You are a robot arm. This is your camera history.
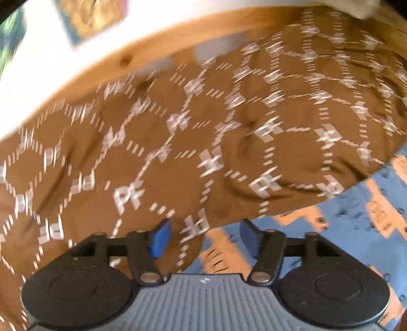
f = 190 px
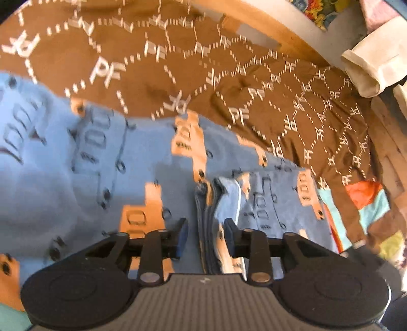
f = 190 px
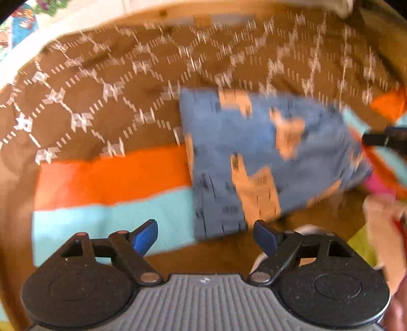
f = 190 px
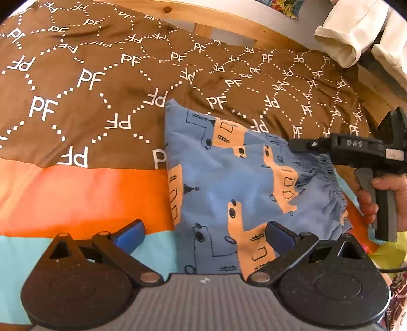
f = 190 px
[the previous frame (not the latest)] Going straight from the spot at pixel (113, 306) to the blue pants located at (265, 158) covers 18 cm.
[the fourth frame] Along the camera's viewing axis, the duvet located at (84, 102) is 17 cm out.
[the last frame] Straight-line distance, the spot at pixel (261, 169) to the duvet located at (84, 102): 21 cm.
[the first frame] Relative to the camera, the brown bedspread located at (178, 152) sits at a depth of 22 cm.
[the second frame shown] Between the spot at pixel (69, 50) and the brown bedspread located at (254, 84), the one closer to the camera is the spot at pixel (69, 50).
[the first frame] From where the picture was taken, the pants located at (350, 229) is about 16 cm away.
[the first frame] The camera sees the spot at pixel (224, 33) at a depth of 31 cm.
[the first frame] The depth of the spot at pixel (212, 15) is 27 cm.
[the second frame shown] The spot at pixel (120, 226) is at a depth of 14 cm.
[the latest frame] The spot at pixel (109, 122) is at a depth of 19 cm.
